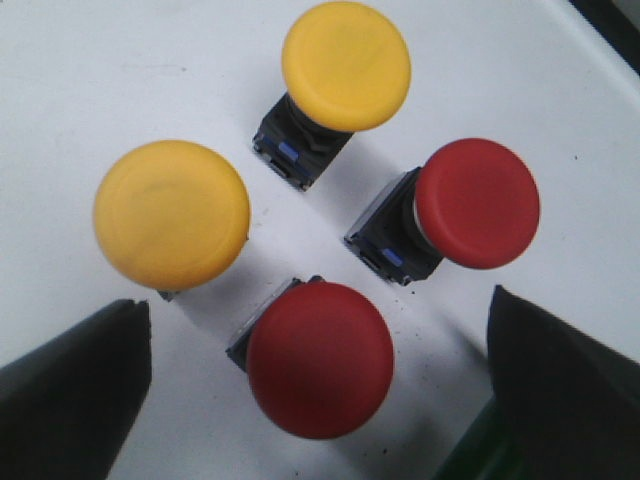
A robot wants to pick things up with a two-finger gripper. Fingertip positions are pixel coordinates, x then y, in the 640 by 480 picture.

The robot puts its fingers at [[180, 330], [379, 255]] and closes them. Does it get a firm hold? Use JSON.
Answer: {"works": false, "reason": "blocked"}

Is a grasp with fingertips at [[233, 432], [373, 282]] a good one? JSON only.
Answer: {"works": true}

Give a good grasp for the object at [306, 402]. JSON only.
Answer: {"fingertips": [[257, 449], [345, 259]]}

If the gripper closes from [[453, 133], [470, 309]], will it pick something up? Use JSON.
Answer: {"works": true}

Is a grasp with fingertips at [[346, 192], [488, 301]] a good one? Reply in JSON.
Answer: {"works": true}

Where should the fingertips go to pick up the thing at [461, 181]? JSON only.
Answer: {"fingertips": [[405, 136], [469, 303]]}

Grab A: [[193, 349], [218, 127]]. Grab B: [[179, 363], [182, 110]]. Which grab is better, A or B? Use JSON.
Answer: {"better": "B", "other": "blocked"}

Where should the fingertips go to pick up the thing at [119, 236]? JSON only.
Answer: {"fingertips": [[77, 269], [274, 197]]}

